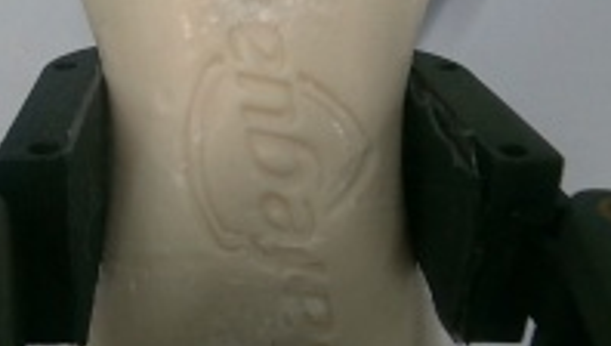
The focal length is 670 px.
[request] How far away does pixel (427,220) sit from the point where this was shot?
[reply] 9.2 cm.
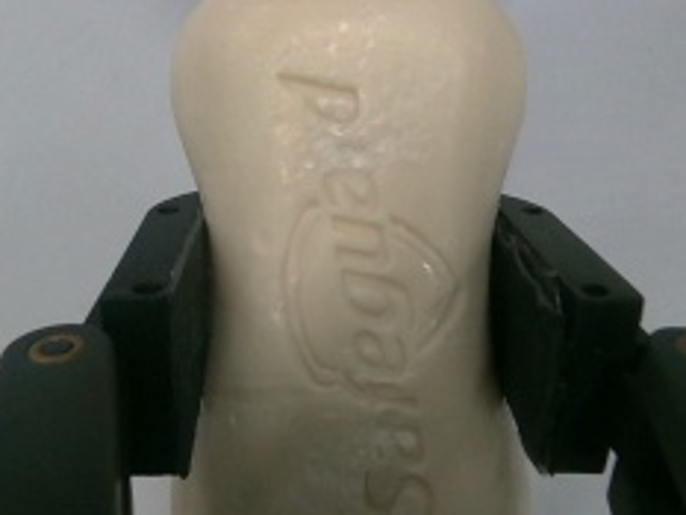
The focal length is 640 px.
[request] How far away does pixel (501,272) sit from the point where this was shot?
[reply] 9.3 cm.
